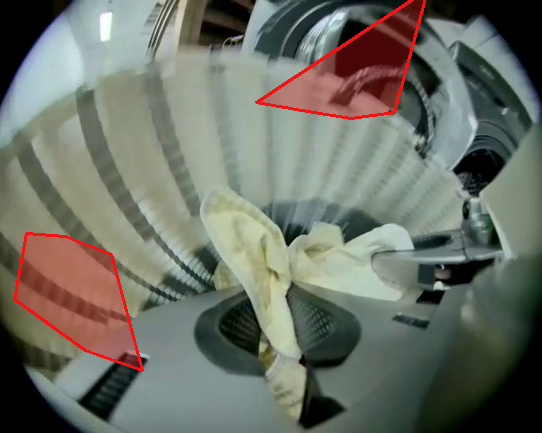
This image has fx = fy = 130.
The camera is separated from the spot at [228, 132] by 3.1 inches.
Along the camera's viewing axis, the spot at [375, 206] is 6.4 inches out.
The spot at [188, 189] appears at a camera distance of 3.3 inches.
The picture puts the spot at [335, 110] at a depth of 3.5 inches.
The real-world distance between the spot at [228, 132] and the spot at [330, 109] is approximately 3.6 inches.
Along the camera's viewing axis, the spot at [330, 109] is 3.5 inches out.
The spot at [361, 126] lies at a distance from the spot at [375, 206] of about 4.8 inches.
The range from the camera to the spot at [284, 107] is 3.2 inches.
